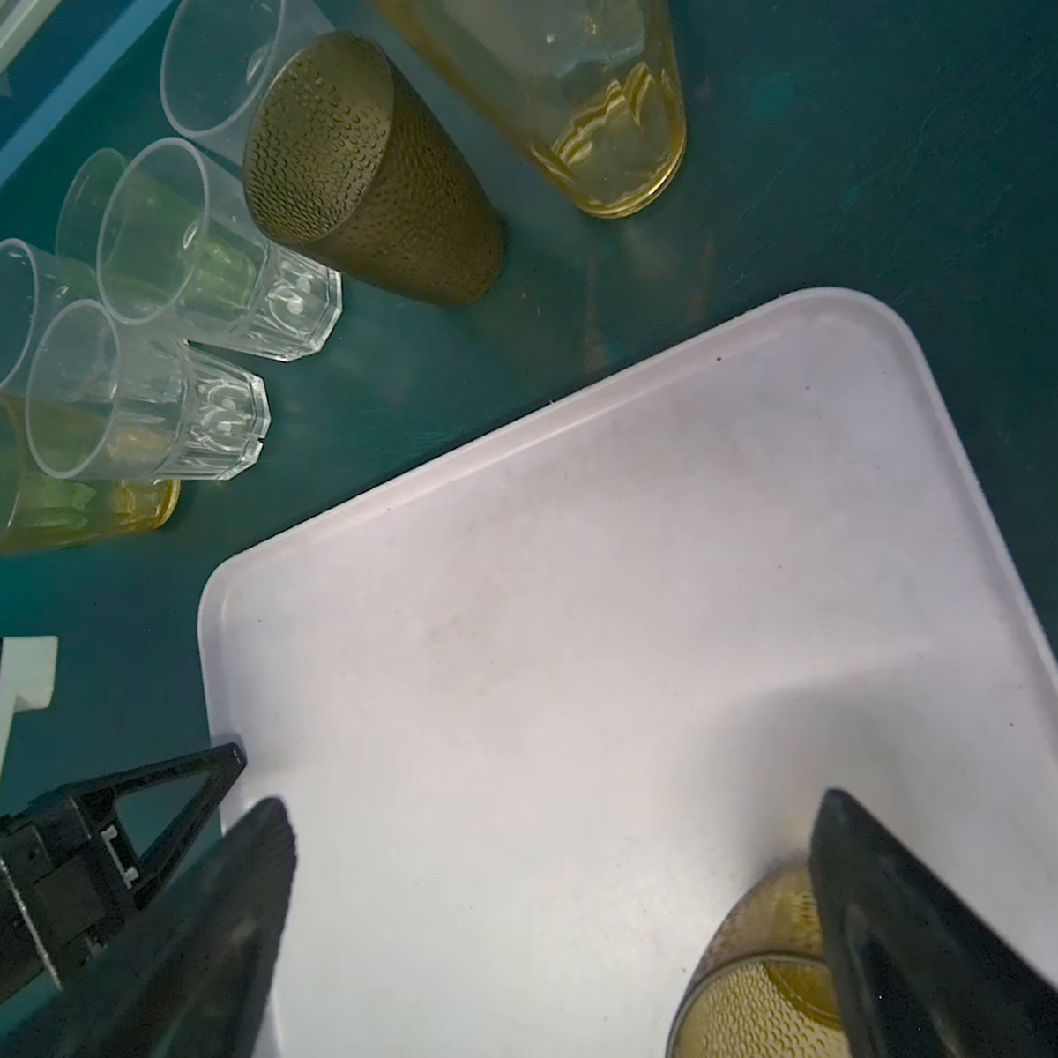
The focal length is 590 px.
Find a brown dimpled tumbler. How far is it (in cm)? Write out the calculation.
Pixel: (363, 192)
Edges: (293, 249), (443, 130)
Size in the image = sqrt((443 - 293)**2 + (249 - 130)**2) = 191 px
True size ~ 7.2 cm
Depth = focal length * true size / size in the image = 590 * 7.2 / 191 = 22.2 cm
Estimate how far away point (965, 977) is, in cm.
6.3
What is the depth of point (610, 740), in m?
0.248
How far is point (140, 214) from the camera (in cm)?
30.1
